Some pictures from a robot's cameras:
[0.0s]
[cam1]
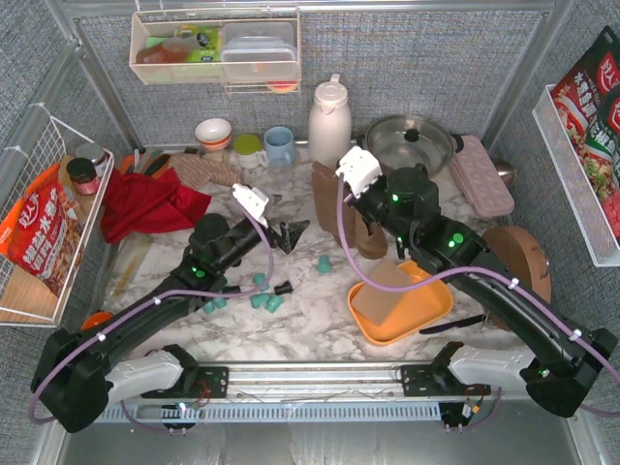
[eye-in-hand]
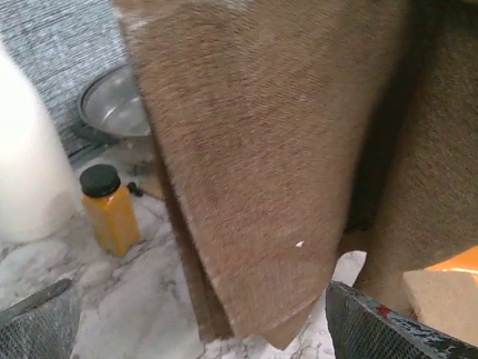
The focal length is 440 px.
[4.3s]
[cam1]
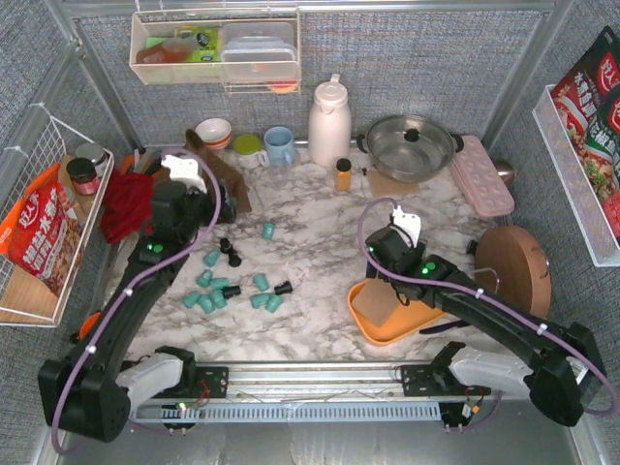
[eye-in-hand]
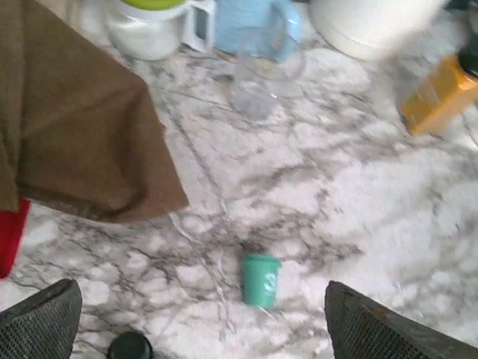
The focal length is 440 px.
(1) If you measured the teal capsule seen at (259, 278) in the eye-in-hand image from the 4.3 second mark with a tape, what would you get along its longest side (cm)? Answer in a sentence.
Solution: I'd say 4 cm.
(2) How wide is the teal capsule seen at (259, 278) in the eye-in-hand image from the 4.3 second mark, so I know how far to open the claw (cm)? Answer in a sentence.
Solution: My estimate is 3 cm.
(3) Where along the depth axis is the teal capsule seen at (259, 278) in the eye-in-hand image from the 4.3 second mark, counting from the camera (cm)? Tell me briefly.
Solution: Somewhere near 37 cm.
